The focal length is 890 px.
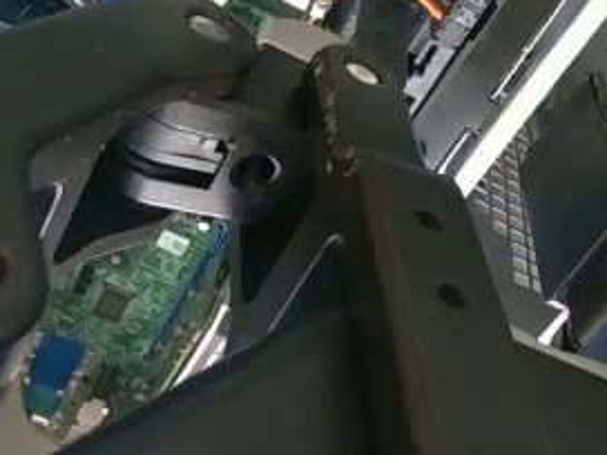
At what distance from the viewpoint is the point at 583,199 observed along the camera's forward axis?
12.7cm

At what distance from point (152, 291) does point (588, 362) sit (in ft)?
1.224

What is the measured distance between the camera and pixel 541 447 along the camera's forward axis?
6.9 cm

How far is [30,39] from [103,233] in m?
0.022

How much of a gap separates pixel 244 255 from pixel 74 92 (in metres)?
0.031

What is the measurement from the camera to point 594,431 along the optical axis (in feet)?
0.266

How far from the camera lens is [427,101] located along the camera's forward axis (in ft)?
0.657

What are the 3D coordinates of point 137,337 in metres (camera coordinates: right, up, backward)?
(-0.082, -0.054, -0.471)

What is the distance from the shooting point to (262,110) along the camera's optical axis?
105mm

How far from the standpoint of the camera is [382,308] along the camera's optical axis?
0.077m

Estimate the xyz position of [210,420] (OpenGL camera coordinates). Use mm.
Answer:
(-7, -14, -69)

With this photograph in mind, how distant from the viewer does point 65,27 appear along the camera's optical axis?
0.096 meters

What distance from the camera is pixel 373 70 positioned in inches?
4.50

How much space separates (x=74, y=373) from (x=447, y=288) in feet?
1.398

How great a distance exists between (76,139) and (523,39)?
12.6cm

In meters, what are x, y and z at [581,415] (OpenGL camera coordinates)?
(0.026, -0.018, -0.083)

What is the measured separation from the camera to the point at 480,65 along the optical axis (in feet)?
0.631
